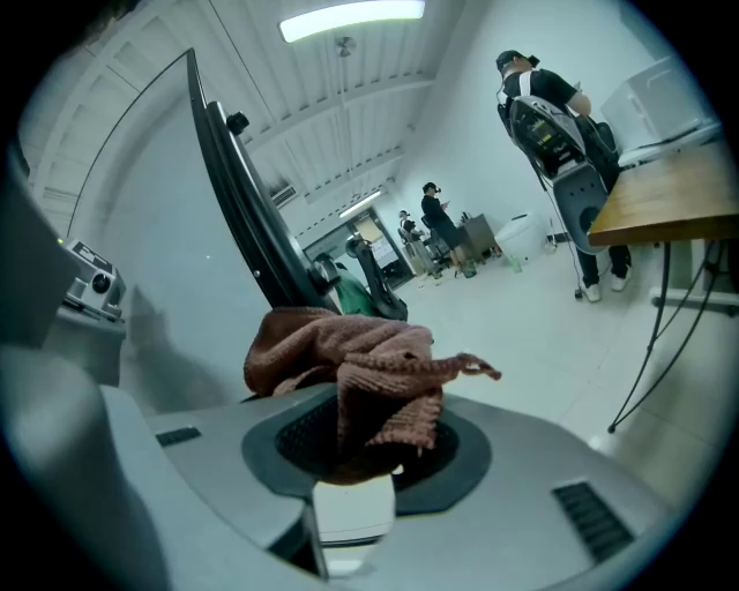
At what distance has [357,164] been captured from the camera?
3015mm

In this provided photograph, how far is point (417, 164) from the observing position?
301.8 centimetres

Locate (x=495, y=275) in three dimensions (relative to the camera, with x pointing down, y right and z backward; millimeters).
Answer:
(-225, 1673, -1941)

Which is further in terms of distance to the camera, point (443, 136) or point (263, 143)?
point (443, 136)

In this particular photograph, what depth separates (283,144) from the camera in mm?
1706

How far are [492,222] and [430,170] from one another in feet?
5.02

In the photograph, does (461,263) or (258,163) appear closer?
(258,163)

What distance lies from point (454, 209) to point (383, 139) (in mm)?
1850

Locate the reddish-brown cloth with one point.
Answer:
[346,360]

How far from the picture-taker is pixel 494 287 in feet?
5.61

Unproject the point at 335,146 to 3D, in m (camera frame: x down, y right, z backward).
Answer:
(-2.277, -0.457, -2.240)

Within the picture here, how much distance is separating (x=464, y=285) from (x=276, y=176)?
3161mm

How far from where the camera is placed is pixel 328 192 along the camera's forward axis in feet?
10.37

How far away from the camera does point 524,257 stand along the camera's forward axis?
1.58 meters

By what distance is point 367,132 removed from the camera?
2.25 m

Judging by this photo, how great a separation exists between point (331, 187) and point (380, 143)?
1.26 metres

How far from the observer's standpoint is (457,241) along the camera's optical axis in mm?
2574
